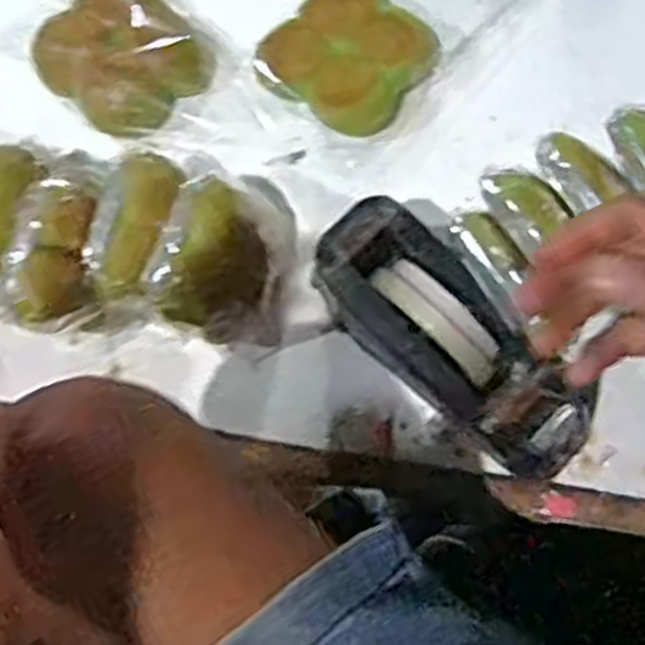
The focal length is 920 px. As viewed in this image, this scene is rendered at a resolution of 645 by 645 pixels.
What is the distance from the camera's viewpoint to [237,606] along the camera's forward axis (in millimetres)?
402

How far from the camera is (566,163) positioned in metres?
0.55

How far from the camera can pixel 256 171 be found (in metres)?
0.69

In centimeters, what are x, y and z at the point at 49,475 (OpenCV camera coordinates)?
(-9.8, 5.5, 37.8)

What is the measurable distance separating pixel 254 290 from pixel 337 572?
260 mm

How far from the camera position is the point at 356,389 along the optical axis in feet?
2.15

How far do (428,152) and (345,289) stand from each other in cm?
15.4

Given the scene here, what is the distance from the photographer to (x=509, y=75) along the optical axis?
0.67 metres

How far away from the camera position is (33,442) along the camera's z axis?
37.7cm

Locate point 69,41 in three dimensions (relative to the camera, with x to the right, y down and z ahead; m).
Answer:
(-0.176, -0.202, 0.686)

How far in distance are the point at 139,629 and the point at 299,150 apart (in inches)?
15.28

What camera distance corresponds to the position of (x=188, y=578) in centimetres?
39.6

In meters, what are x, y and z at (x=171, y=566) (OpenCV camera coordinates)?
(-0.056, 0.094, 0.394)

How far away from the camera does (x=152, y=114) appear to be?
69.1 cm

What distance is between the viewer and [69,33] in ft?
2.25
